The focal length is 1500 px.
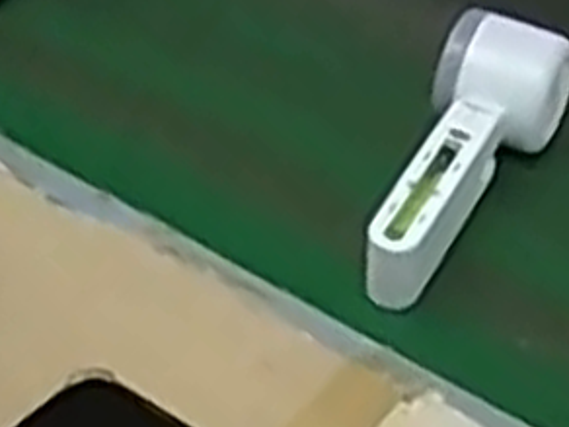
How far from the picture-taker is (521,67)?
27.64 inches

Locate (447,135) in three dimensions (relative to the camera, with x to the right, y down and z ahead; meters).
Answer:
(0.073, -0.035, 0.677)

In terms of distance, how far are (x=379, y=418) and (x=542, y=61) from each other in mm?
212

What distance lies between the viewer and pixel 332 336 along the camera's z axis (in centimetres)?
62.3

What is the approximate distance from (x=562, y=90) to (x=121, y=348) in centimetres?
26.0

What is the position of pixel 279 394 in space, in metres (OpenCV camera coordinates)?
(-0.002, 0.070, 0.594)

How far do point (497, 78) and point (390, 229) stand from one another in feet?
0.377

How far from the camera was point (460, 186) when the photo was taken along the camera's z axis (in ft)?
2.197

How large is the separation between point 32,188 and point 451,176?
19.0 centimetres

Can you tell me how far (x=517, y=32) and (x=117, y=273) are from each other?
0.730 feet

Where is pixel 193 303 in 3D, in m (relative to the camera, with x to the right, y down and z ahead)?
(-0.037, 0.037, 0.627)

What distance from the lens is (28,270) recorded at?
64.8 cm

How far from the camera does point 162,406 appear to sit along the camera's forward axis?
0.588m

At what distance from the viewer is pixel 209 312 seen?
62.2 cm

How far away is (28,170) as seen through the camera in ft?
2.331

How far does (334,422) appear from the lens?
22.93 inches

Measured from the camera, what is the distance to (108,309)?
2.034 feet
